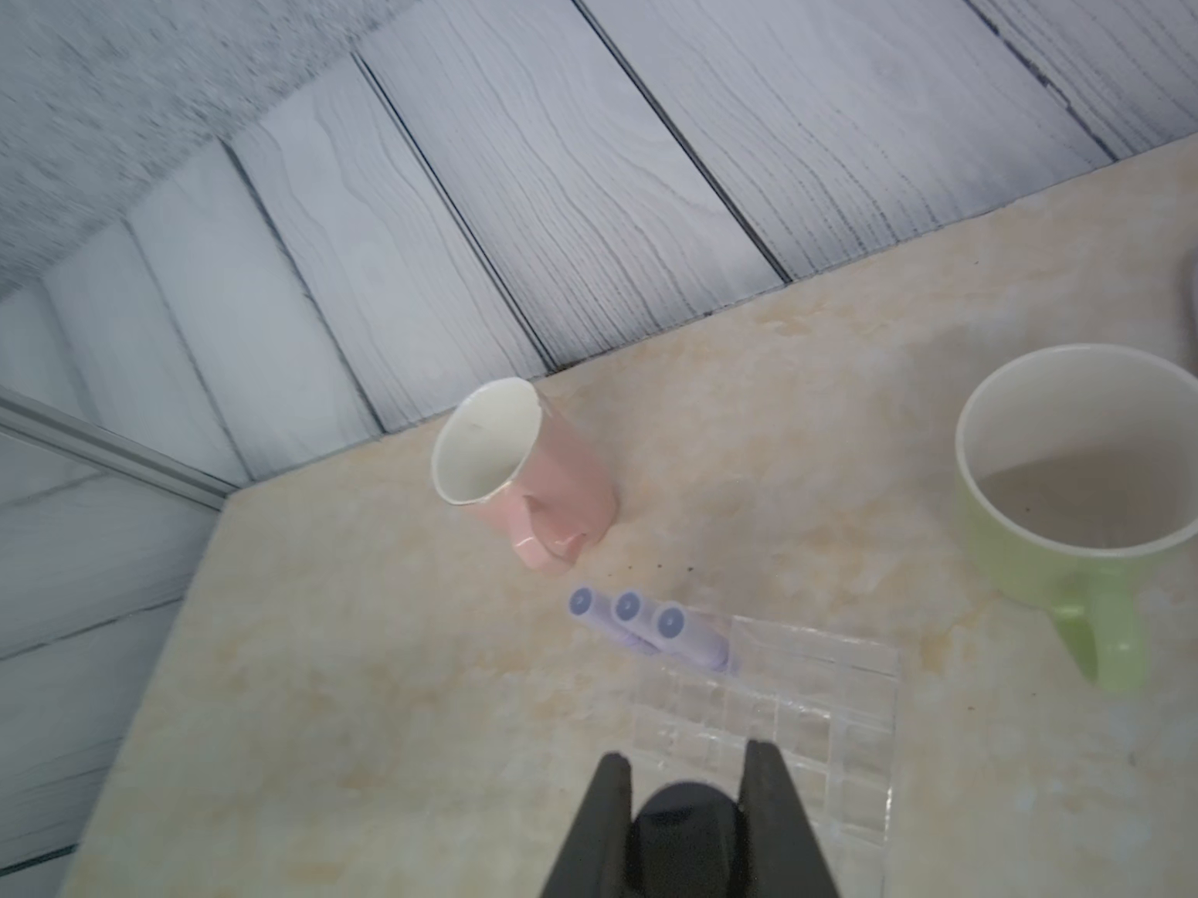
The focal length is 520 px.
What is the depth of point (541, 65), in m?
0.32
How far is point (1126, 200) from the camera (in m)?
0.33
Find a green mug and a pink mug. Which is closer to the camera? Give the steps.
Green mug: at (1096, 439), depth: about 22.8 cm
Pink mug: at (514, 487), depth: about 29.1 cm
Compare the depths: 22.8 < 29.1
Closer to the camera: green mug
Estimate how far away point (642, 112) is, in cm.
33.9
